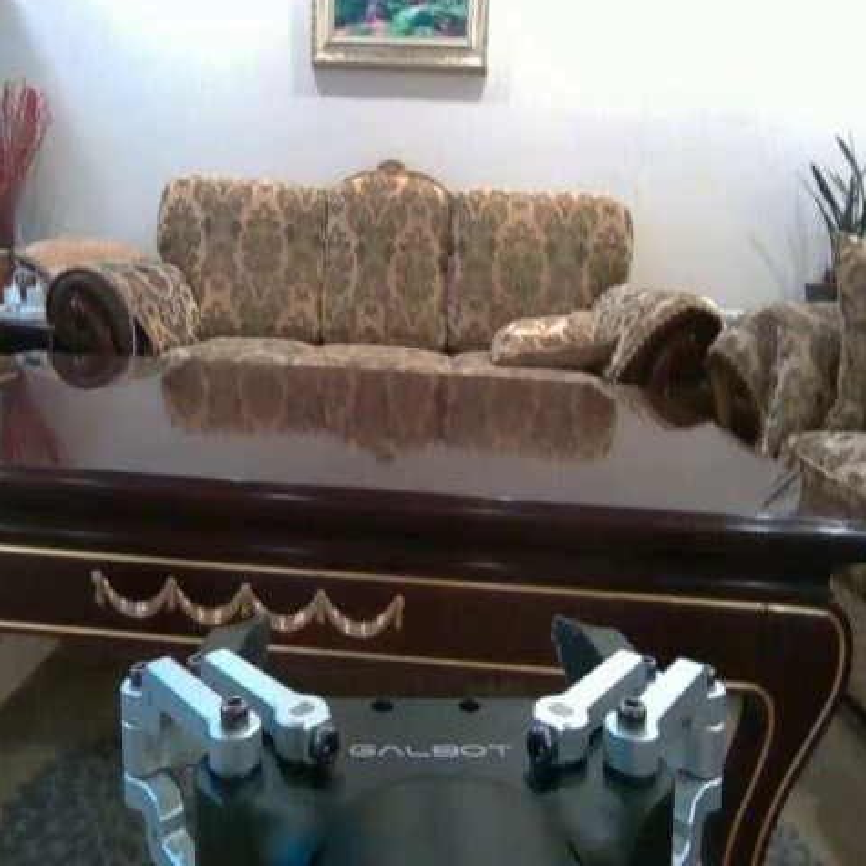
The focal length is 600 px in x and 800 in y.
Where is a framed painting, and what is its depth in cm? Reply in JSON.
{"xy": [365, 28], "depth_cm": 262.8}
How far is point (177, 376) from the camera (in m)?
1.406
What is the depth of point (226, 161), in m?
2.775
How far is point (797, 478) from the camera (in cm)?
94.1
